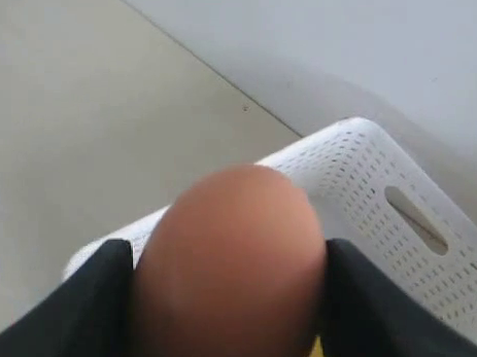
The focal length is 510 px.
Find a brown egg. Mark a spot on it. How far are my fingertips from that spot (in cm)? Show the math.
Where the fingertips would meet: at (230, 277), depth ≈ 12.0 cm
Brown egg: at (229, 274), depth ≈ 9.3 cm
Ahead = object depth − fingertip depth = 9.3 − 12.0 = -2.7 cm
Right of the fingertips ≈ -0.1 cm
Down from the fingertips ≈ -0.8 cm
Total distance = √(ahead² + right² + down²) = √((-2.7)² + (-0.1)² + (-0.8)²) = 2.8 cm
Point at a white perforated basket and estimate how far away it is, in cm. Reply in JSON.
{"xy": [350, 166], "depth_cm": 35.8}
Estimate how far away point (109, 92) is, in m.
0.437
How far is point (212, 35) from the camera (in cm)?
44.4
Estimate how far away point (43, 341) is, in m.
0.075
